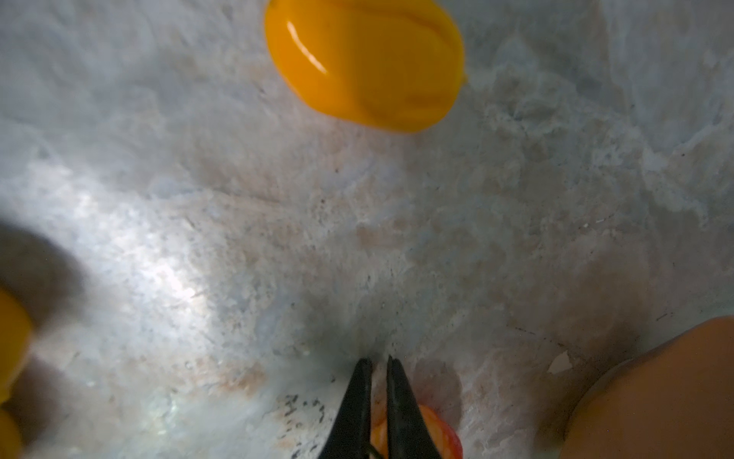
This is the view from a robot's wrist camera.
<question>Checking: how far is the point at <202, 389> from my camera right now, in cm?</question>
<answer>approx. 8 centimetres</answer>
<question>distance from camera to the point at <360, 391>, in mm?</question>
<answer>approx. 78 millimetres</answer>
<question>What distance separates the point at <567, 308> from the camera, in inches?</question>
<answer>approx. 5 inches</answer>
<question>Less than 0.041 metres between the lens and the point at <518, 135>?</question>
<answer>no</answer>
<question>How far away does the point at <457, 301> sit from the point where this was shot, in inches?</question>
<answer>approx. 4 inches</answer>
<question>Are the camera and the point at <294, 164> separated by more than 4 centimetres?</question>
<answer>yes</answer>
